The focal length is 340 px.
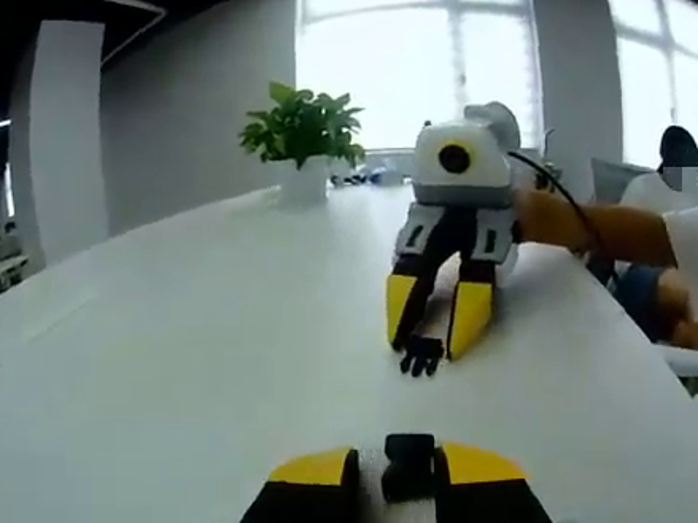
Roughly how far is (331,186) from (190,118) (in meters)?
1.986

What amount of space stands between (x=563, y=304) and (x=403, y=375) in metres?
0.163

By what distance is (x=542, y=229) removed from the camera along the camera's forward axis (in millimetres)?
279

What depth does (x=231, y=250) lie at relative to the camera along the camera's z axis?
0.505m

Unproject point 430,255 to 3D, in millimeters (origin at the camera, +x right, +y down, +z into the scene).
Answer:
(60, -5, 246)

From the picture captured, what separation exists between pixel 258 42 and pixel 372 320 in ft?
8.742

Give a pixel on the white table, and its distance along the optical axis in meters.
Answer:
(148, 371), 0.204 meters

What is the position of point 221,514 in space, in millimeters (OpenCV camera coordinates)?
(-55, 99, 101)

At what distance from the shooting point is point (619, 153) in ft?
5.870

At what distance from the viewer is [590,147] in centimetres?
185.0

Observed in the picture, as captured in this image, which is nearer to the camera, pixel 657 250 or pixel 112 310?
pixel 657 250

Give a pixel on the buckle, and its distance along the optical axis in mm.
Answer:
(409, 466), 109 mm

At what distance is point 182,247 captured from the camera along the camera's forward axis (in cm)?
58.2

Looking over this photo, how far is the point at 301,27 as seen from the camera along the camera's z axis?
6.821 ft

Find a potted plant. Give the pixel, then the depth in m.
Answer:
[302,135], 0.890 m

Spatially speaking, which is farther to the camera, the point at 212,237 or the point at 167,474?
the point at 212,237

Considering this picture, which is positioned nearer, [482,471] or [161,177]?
[482,471]

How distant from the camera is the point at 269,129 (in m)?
0.919

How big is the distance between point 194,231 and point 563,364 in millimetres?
756

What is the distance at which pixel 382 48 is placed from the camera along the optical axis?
2065 mm
